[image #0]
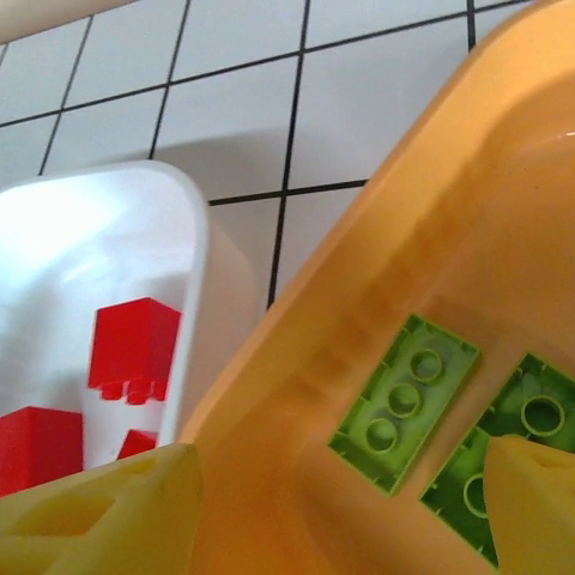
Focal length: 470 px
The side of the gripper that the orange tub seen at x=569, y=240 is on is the right.
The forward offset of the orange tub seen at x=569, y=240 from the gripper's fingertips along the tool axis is 11.3 cm.
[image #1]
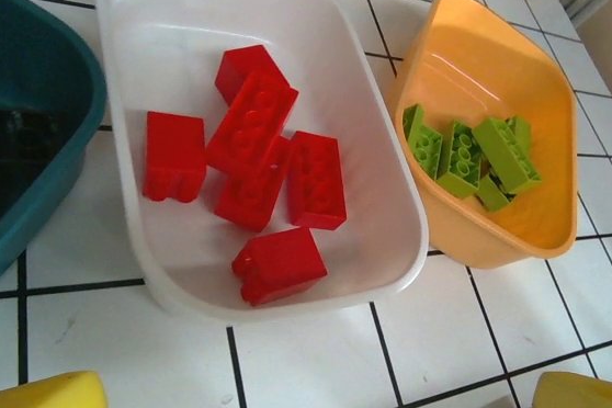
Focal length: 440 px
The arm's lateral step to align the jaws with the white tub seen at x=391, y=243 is 4.6 cm to the right.
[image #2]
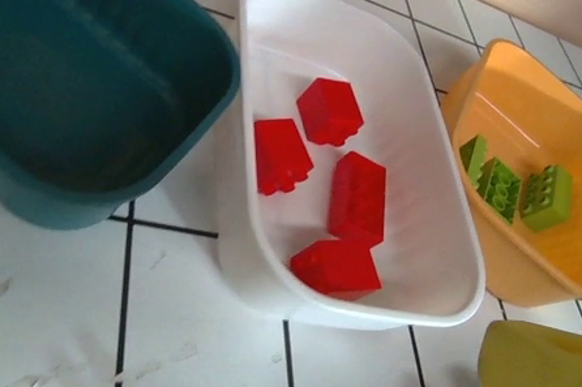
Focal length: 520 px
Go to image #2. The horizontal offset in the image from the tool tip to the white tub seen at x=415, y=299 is 12.7 cm to the right.
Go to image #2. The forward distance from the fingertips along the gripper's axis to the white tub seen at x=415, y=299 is 19.1 cm.
